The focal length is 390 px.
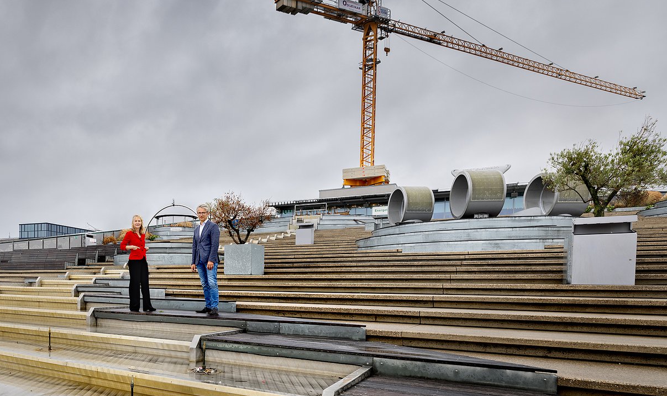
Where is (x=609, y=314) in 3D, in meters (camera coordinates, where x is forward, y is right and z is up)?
(5.35, 3.66, -1.56)

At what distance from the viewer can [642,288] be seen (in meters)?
5.90

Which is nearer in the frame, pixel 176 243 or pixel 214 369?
pixel 214 369

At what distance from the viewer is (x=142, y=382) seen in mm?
3909

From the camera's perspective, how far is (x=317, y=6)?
60.5 meters

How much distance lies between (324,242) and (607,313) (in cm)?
1309

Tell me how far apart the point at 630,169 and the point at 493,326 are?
9.72 m

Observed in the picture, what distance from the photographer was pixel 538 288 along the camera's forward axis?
635 centimetres

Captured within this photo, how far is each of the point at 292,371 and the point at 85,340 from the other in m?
3.52

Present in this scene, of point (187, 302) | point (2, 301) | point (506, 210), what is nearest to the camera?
point (187, 302)

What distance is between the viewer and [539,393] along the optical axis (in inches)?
132

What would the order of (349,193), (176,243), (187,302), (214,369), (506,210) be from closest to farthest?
(214,369) → (187,302) → (176,243) → (506,210) → (349,193)

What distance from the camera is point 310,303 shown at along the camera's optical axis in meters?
6.94

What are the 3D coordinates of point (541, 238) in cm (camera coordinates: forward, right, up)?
(1180, 615, -120)

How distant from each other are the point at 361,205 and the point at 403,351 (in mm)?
49506

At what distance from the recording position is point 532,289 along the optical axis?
642cm

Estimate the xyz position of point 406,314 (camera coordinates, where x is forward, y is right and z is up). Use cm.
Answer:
(561, 104, -168)

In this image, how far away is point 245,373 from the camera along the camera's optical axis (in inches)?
165

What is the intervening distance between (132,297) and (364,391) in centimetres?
485

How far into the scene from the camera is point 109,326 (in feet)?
21.2

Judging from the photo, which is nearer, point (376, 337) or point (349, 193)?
point (376, 337)

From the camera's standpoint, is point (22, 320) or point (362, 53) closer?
point (22, 320)

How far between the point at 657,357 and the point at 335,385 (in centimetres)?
312
